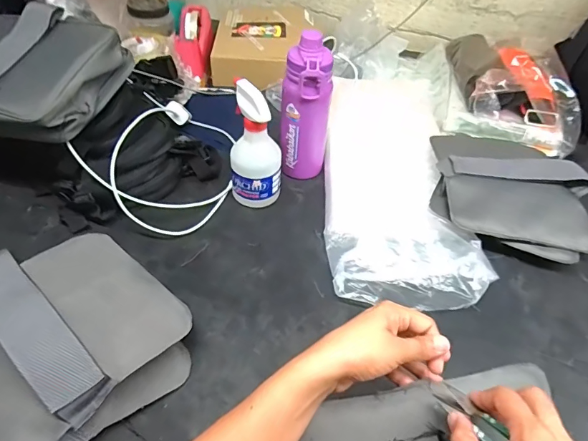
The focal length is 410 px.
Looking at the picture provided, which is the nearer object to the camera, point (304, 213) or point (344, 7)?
point (304, 213)

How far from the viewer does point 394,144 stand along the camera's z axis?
2.520ft

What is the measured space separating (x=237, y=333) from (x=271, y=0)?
963 millimetres

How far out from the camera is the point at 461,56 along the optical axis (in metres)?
0.91

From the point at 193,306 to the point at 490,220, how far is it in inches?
17.44

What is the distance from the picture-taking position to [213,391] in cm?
47.2

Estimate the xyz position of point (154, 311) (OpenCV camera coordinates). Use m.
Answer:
(-0.163, 0.106, 0.476)

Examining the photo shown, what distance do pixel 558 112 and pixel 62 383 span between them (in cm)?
91.1

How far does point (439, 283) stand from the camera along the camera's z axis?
0.56m

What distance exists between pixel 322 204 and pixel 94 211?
353mm

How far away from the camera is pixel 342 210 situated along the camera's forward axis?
64.4 cm

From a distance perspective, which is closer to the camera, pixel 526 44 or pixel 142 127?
pixel 142 127

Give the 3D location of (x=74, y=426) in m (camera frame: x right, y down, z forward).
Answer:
(-0.209, 0.196, 0.387)

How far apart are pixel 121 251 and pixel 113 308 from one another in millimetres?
87

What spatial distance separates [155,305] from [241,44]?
66.2 cm

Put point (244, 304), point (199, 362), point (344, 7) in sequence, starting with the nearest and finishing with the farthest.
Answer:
point (199, 362) → point (244, 304) → point (344, 7)

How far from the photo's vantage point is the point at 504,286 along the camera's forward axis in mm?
581

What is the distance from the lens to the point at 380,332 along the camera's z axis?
1.103 feet

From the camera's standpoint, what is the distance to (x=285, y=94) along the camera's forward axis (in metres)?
0.64

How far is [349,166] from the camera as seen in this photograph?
0.72 meters

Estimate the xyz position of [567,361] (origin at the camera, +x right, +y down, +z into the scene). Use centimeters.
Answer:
(34.3, 17.7, 51.9)

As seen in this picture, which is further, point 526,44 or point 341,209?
point 526,44

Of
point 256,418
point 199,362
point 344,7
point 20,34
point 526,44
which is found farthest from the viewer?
point 344,7
